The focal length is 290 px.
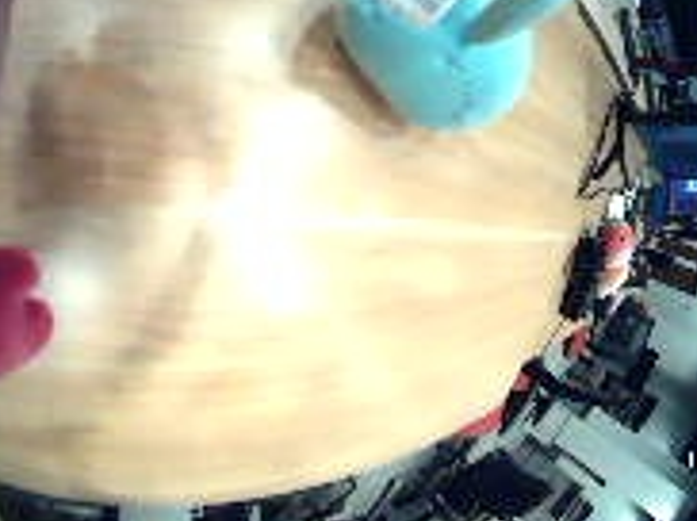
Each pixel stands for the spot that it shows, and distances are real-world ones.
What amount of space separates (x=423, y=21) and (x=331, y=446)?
35.3cm

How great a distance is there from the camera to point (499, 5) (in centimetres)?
7.1

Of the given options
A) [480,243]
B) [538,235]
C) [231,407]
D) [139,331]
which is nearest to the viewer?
[139,331]

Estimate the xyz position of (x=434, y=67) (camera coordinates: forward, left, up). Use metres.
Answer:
(0.110, -0.042, 0.084)

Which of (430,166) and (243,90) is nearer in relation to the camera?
(243,90)

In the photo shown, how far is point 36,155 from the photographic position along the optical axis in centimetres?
8.8

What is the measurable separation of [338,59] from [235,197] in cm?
10.8

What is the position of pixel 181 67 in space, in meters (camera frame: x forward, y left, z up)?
(0.112, 0.085, 0.100)

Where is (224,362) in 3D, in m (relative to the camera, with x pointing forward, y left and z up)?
(0.188, 0.084, -0.074)

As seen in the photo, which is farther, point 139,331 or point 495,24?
point 139,331

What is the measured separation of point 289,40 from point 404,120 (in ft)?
0.316

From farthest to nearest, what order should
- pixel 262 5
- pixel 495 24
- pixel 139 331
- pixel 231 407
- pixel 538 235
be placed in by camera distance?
pixel 538 235, pixel 231 407, pixel 139 331, pixel 262 5, pixel 495 24

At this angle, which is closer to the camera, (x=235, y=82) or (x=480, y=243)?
(x=235, y=82)

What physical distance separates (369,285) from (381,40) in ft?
0.542

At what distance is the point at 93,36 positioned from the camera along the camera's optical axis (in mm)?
80

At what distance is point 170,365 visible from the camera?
17.0cm

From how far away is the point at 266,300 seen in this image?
18.6cm

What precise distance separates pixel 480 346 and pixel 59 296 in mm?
416

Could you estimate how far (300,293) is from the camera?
0.197m

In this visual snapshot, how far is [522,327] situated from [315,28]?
0.458 m

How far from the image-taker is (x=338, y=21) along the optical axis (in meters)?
0.117

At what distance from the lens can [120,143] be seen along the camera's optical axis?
0.364ft

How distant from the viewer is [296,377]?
0.734 ft
